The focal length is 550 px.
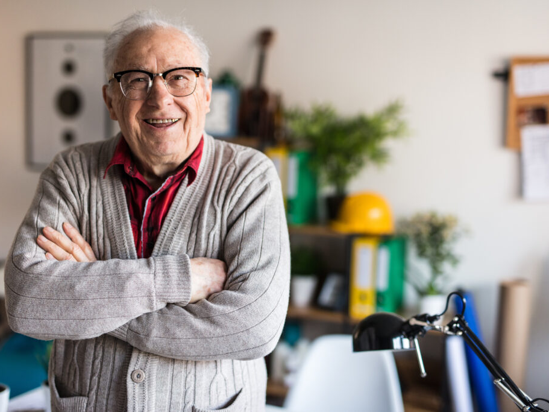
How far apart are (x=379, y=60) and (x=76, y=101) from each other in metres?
2.06

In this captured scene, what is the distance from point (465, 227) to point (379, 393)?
4.67 ft

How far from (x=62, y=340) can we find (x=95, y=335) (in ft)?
0.71

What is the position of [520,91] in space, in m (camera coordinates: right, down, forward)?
(1.33, -0.62, 2.99)

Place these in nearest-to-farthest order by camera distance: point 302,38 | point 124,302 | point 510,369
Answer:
point 124,302
point 510,369
point 302,38

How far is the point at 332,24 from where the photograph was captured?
3282 millimetres

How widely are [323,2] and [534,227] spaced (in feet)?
5.80

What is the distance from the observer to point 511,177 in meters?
3.05

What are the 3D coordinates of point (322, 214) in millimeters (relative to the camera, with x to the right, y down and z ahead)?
(298, 52, 3392)

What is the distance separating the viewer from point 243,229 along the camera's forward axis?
4.43 ft

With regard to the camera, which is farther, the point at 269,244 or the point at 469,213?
the point at 469,213

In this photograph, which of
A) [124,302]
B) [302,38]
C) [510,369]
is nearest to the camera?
[124,302]

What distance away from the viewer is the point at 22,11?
3.78m

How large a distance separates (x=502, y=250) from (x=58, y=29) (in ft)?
10.5

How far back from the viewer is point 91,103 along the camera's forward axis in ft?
12.2

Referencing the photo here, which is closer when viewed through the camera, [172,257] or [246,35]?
[172,257]

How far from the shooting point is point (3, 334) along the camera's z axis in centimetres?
348

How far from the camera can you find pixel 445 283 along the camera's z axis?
3.15m

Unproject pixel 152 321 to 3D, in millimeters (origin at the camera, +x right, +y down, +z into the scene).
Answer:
(-276, 260, 1226)

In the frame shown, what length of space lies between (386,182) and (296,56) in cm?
95

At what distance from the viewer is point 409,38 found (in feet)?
10.4

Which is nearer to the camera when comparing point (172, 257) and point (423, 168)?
point (172, 257)

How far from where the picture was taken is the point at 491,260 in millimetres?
3099
